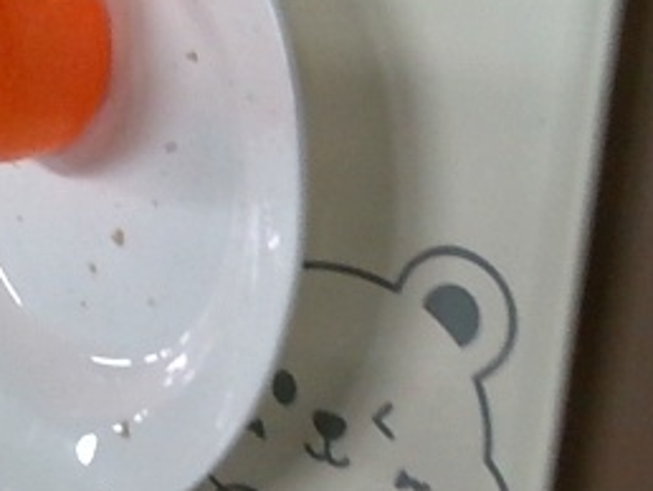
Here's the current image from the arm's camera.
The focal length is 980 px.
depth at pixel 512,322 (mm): 246
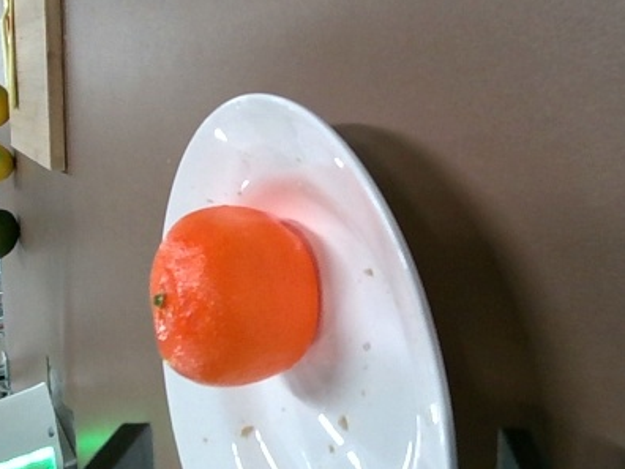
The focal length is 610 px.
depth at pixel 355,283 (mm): 229
